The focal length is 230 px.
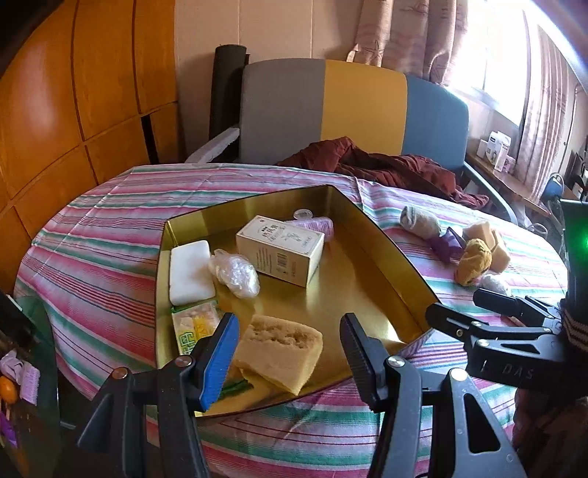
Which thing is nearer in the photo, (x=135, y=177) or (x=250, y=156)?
(x=135, y=177)

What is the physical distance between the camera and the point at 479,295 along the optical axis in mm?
168

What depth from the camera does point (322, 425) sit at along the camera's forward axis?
6.35 inches

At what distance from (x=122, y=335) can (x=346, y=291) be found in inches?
11.51

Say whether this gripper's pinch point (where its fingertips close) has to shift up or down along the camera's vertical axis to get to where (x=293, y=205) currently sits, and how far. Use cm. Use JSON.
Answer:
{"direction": "up", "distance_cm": 11.9}

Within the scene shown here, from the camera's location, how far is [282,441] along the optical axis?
15.2 centimetres

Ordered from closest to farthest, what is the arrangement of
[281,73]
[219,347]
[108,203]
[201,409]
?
[201,409] → [219,347] → [108,203] → [281,73]

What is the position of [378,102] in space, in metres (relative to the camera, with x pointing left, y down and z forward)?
(-0.389, -0.672, 0.763)

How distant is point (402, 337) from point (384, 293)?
6.4cm

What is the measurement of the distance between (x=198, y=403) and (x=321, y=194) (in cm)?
35.0

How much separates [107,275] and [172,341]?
205mm

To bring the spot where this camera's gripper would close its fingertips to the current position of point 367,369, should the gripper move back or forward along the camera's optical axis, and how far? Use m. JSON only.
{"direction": "back", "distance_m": 0.056}

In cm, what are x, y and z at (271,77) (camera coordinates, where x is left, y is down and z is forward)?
(8.0, -80.5, 78.1)

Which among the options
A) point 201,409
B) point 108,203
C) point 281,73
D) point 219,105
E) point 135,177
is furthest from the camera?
point 219,105

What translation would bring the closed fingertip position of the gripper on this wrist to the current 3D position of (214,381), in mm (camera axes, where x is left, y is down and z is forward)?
(29, 15, -54)

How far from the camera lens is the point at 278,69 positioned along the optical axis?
0.76 metres

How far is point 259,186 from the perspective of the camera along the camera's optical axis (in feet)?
1.52

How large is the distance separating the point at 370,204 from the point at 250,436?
0.44 meters

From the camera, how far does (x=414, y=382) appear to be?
0.202 ft

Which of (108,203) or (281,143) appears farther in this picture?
(281,143)

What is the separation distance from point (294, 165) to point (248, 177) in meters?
0.17

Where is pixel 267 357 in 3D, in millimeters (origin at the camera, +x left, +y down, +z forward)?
(18, 84, 174)

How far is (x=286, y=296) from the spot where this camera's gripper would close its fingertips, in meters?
0.14

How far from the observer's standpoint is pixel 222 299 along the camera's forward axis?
0.26m

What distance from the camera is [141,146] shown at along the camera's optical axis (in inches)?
33.70

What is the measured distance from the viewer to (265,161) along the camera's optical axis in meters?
1.00
